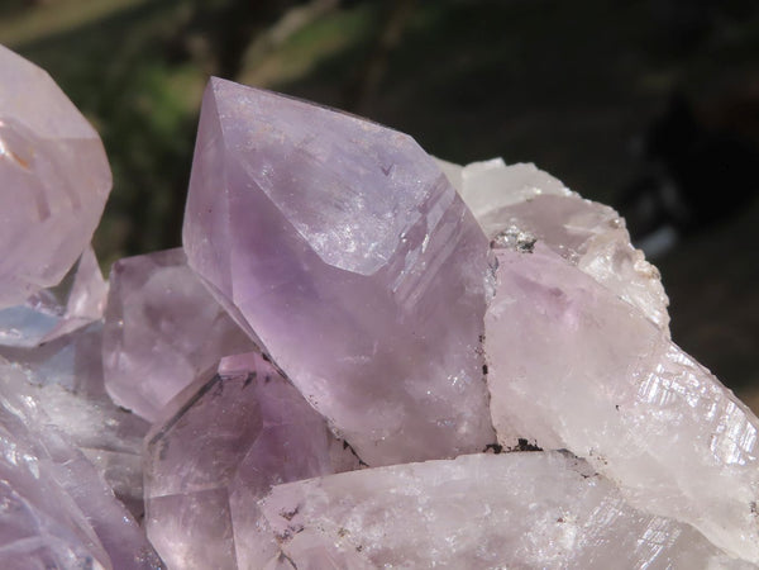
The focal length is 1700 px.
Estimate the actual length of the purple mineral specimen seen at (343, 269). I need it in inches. 1.4 inches
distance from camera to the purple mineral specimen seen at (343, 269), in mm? 129 millimeters
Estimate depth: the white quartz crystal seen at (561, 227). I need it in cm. 15.2 centimeters
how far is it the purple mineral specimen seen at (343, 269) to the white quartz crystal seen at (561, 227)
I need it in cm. 3.0 centimeters
